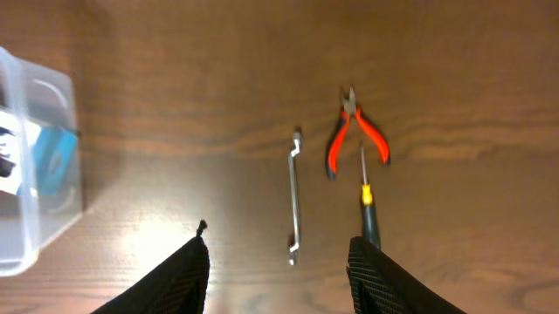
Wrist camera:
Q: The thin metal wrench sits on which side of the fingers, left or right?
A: right
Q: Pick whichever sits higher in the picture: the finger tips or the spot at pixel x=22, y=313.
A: the finger tips
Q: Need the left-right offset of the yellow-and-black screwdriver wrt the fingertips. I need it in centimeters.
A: right: 11.1 centimetres
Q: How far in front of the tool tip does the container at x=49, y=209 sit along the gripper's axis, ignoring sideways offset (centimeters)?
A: 19.2 centimetres
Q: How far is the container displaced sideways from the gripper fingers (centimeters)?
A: left: 26.1 centimetres
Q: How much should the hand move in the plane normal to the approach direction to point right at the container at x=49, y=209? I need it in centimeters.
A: left: 26.1 centimetres / down: 11.8 centimetres
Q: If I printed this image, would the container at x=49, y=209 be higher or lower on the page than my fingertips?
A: higher
